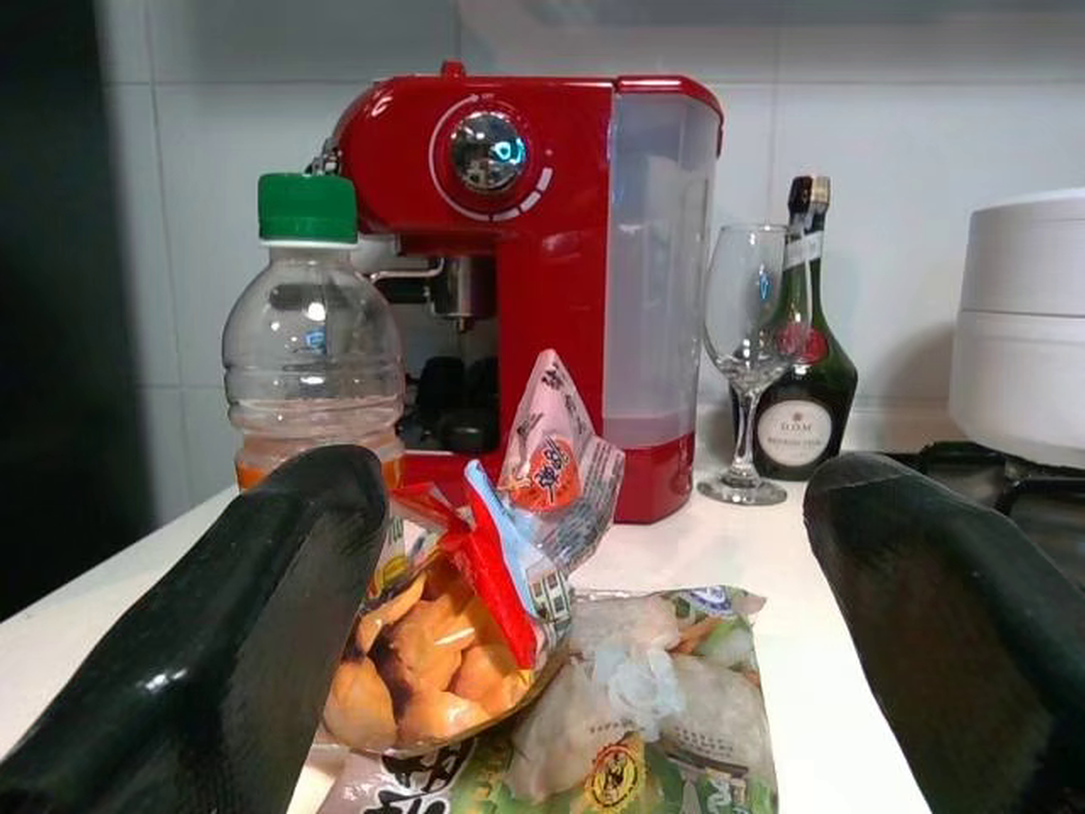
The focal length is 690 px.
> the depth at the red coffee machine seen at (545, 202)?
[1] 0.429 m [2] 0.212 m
1
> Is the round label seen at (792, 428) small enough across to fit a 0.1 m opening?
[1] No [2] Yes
2
